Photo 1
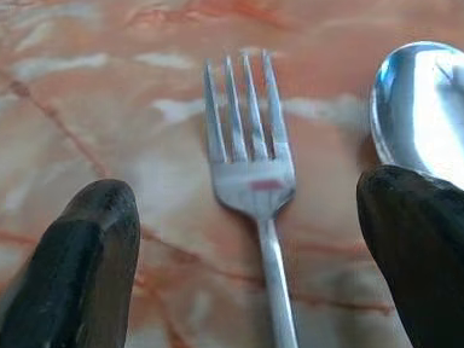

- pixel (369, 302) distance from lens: 5 inches
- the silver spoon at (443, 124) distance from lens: 5 inches
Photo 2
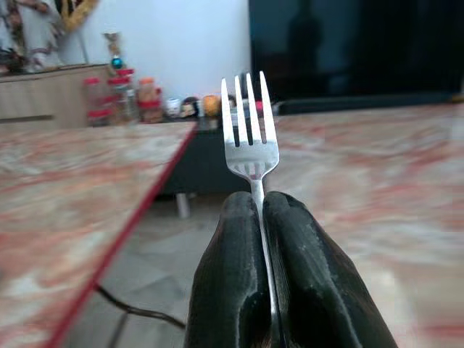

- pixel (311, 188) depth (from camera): 18 inches
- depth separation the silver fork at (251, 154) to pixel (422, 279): 6 inches
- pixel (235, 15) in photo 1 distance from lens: 8 inches
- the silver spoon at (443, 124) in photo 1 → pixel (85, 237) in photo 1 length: 4 inches
